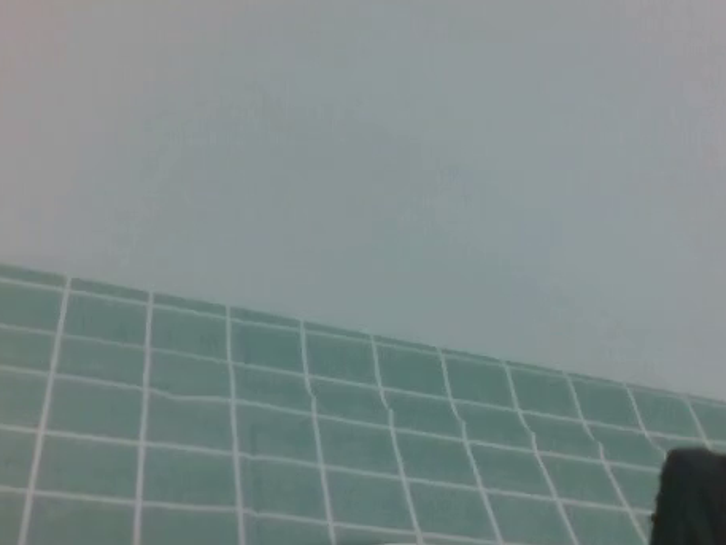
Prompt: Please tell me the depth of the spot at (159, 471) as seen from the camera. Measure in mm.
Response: 507 mm

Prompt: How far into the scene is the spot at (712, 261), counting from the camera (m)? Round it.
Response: 0.67 m

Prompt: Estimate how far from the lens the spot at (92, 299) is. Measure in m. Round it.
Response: 0.62 m

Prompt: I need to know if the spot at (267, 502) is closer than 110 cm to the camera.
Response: yes

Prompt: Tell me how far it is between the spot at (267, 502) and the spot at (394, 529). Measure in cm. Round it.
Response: 7 cm

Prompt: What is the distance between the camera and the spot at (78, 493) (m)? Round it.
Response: 0.48 m

